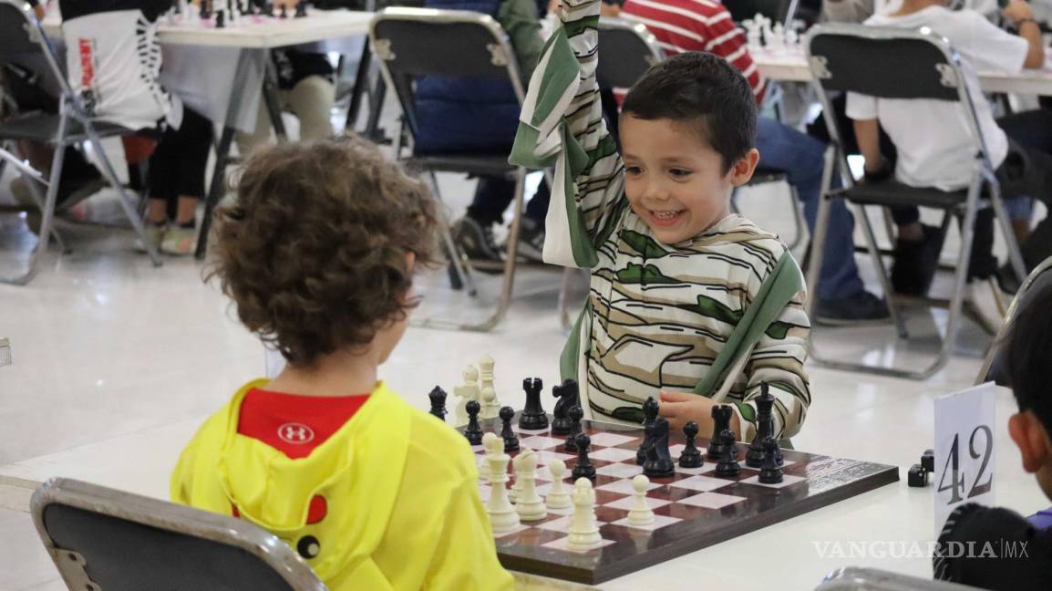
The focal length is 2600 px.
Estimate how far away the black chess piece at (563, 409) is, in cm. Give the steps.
Endpoints: (566, 379), (564, 435)
Actual size ≈ 6.1 cm
Size in the image = √((566 − 564)² + (435 − 379)²) = 56 px
Depth = focal length × actual size ÷ size in the image = 2600 × 6.1 ÷ 56 = 283.2 cm
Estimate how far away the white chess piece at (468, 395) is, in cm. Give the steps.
Endpoints: (466, 365), (466, 424)
Actual size ≈ 6.7 cm
Size in the image = 424 − 365 = 59 px
Depth = focal length × actual size ÷ size in the image = 2600 × 6.7 ÷ 59 = 295.3 cm
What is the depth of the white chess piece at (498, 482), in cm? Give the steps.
Endpoints: (489, 432), (506, 535)
Actual size ≈ 10.1 cm
Size in the image = √((506 − 489)² + (535 − 432)²) = 104 px
Depth = focal length × actual size ÷ size in the image = 2600 × 10.1 ÷ 104 = 252.5 cm
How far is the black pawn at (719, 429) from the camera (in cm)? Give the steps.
Endpoints: (723, 405), (716, 460)
Actual size ≈ 5.9 cm
Size in the image = √((723 − 716)² + (460 − 405)²) = 55 px
Depth = focal length × actual size ÷ size in the image = 2600 × 5.9 ÷ 55 = 278.9 cm
